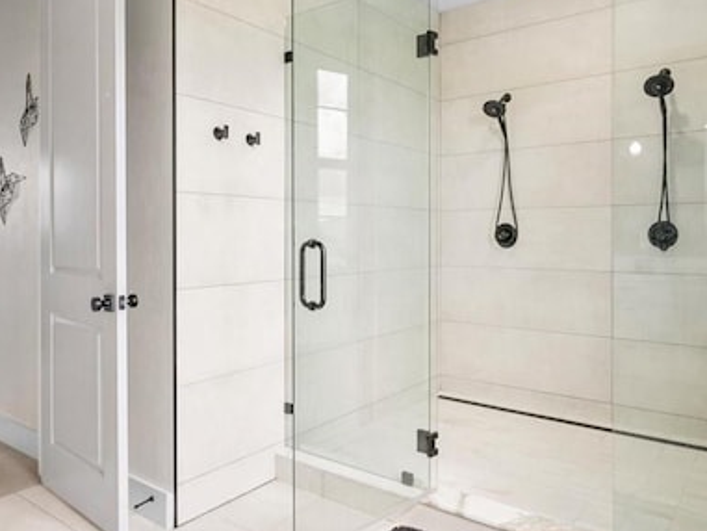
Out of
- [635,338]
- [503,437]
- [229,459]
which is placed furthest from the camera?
[503,437]

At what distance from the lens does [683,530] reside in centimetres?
187

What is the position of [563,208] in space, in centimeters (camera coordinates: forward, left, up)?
(318, -120, 33)

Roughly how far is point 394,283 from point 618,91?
1170 millimetres

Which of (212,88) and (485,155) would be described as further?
(485,155)

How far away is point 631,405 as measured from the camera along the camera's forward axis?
212 centimetres

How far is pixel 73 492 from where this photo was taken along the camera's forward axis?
7.95 feet

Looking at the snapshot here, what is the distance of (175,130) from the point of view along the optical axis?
223 cm

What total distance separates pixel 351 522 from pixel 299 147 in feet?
4.69

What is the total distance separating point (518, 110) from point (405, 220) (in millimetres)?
1280

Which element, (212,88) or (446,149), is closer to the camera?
(212,88)

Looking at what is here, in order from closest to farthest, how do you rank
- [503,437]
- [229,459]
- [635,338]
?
[635,338], [229,459], [503,437]

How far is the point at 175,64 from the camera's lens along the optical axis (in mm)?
2220

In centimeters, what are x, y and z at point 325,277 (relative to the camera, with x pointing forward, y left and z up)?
(221, 10, -4)

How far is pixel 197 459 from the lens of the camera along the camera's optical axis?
236 cm

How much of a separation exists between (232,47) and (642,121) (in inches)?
66.6

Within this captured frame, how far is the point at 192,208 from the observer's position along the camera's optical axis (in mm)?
2300

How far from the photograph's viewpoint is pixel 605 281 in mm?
3051

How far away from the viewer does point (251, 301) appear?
8.45 ft

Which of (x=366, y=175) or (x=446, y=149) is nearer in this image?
(x=366, y=175)

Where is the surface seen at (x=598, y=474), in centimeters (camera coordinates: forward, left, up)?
(248, -107, -90)

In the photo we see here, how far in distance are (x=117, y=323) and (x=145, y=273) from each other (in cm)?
31

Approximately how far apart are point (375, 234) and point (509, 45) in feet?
5.41
